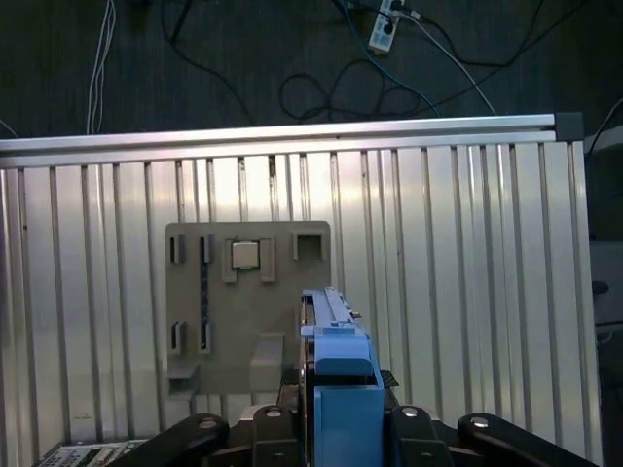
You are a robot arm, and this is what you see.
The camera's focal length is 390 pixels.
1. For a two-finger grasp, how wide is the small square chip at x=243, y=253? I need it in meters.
0.032 m or so.
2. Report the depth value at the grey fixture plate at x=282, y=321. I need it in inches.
Estimated at 19.2 in.
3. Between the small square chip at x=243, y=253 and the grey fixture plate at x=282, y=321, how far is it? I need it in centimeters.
9.9 cm
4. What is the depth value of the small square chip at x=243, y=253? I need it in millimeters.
It's 475 mm away.
